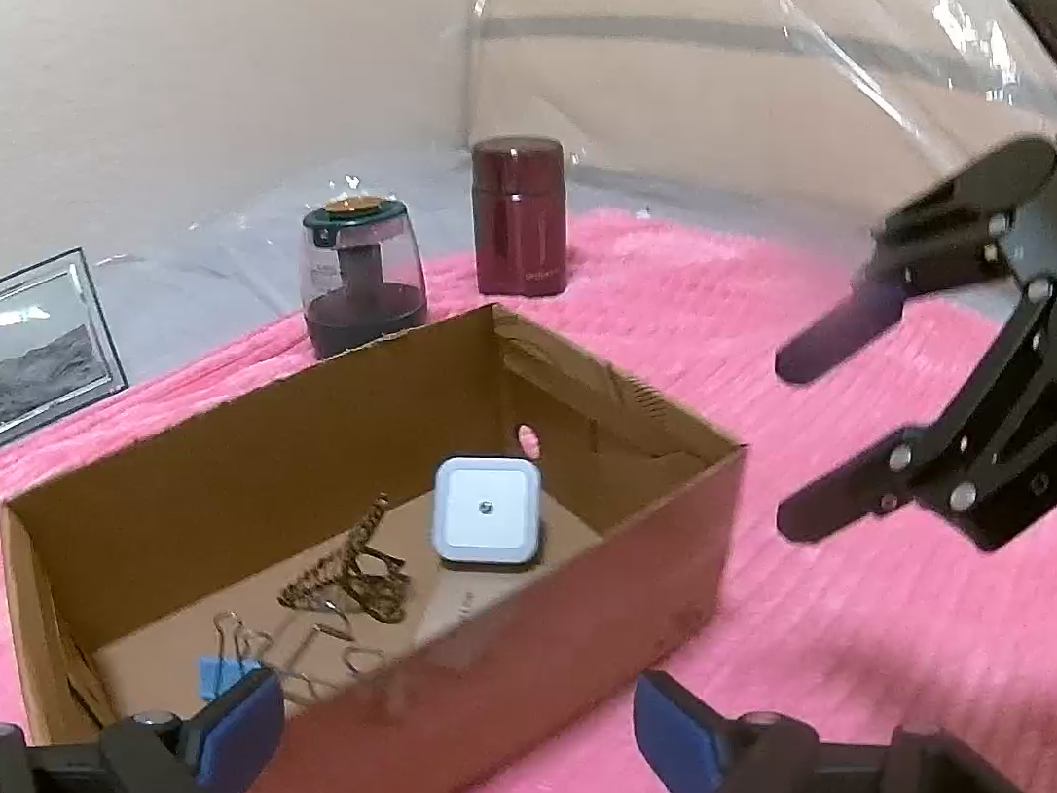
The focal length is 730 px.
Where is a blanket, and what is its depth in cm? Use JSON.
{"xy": [868, 667], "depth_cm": 36.8}
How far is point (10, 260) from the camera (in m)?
1.05
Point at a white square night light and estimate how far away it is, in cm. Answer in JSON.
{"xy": [487, 511], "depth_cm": 44.1}
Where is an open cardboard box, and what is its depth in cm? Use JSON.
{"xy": [576, 609], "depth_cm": 30.0}
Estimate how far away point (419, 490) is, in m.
0.51
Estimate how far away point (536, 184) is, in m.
0.77
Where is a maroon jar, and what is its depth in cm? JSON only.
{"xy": [521, 213], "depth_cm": 78.5}
